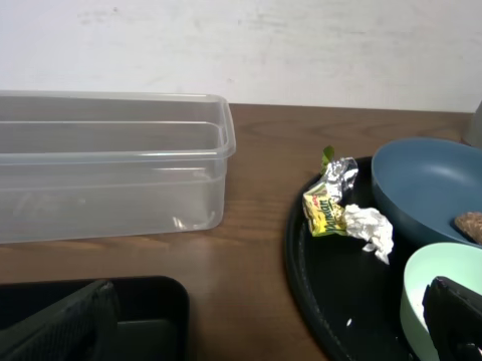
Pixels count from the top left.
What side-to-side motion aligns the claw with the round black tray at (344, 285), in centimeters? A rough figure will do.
Around 7 centimeters to the right.
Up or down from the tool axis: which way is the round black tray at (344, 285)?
Shift down.
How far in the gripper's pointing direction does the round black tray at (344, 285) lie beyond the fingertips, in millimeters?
150 millimeters forward.
